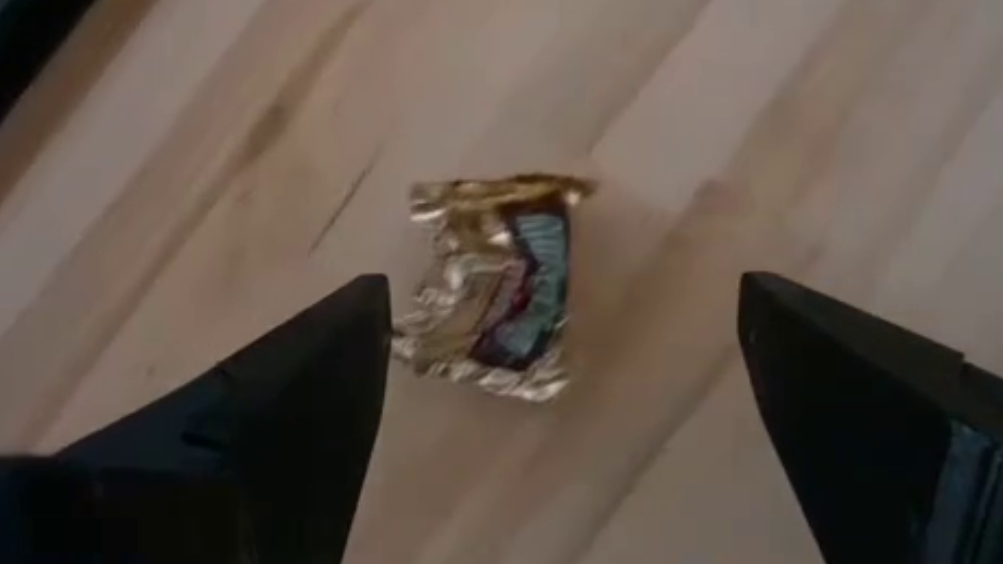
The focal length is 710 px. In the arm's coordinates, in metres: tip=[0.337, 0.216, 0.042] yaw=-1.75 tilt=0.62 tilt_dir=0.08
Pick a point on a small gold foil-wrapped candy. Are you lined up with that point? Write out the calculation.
Small gold foil-wrapped candy: pixel (479, 333)
Going straight down, the gripper lands at: (571, 317)
Offset right in the image ≈ -0.017 m
Offset up in the image ≈ -0.003 m
Image right, in the arm's axes = (cos(yaw), sin(yaw)) = (cos(-1.75), sin(-1.75)) = (-0.178, -0.984)
Image up, in the arm's axes = (-sin(yaw), cos(yaw)) = (0.984, -0.178)
Move = offset right × image right + offset up × image up = -0.017 × (-0.178, -0.984) + (-0.003) × (0.984, -0.178) = (0.000, 0.017) m
New position = tip + move = (0.337, 0.216) + (0.000, 0.017) = (0.337, 0.233) m
Length of the move = √(0.000² + 0.017²) = 0.017 m
Lined up (within 0.02 m)? 0.017 < 0.02, so yes
